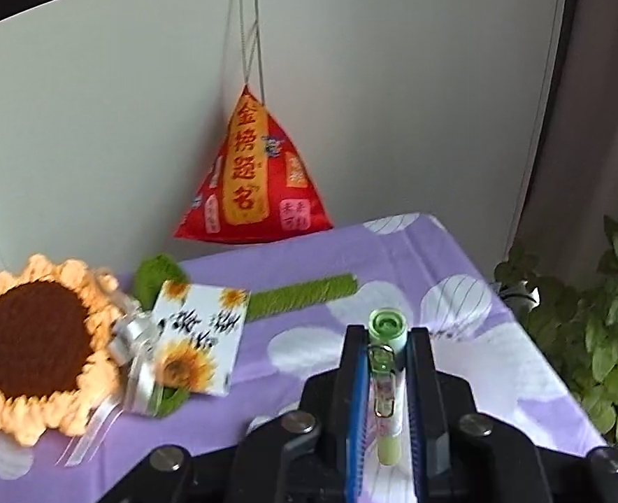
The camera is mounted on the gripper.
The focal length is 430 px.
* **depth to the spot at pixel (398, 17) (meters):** 0.555
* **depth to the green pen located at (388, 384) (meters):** 0.122
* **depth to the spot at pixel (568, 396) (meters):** 0.310
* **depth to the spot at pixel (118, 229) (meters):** 0.657
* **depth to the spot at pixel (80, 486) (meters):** 0.286
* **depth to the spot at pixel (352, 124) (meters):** 0.654
